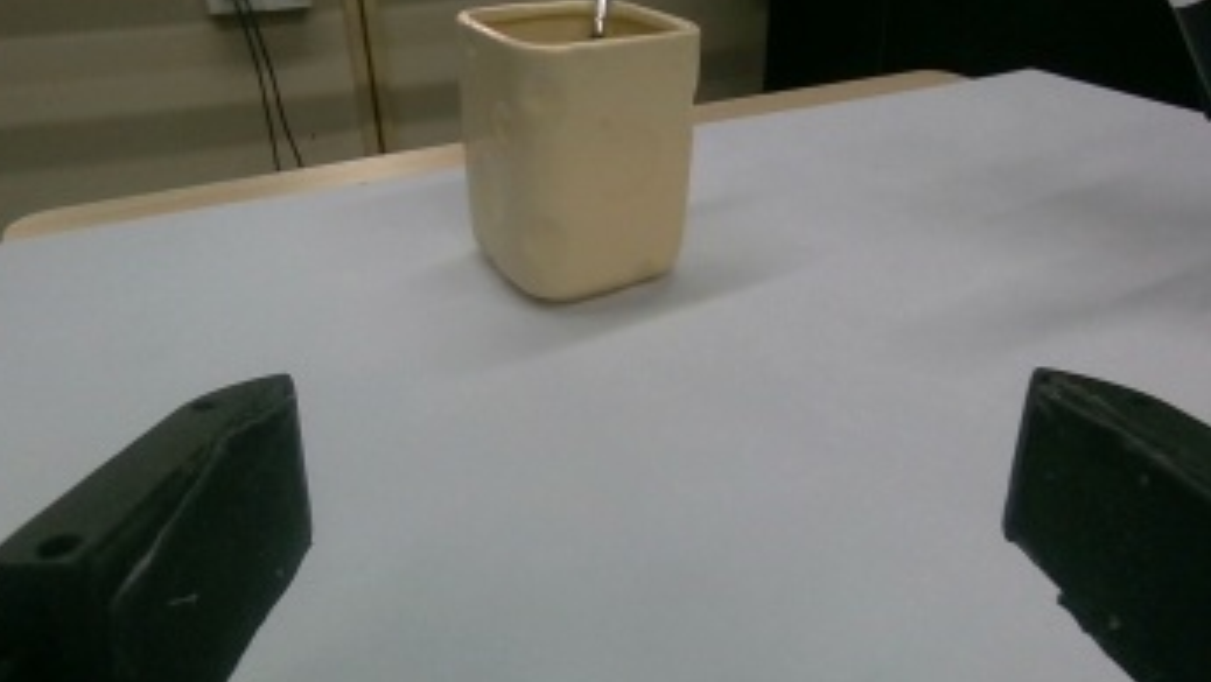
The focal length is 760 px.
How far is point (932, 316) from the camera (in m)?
0.326
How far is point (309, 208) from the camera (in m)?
0.417
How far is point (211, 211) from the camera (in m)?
0.413
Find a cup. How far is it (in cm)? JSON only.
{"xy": [579, 99], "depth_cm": 27.7}
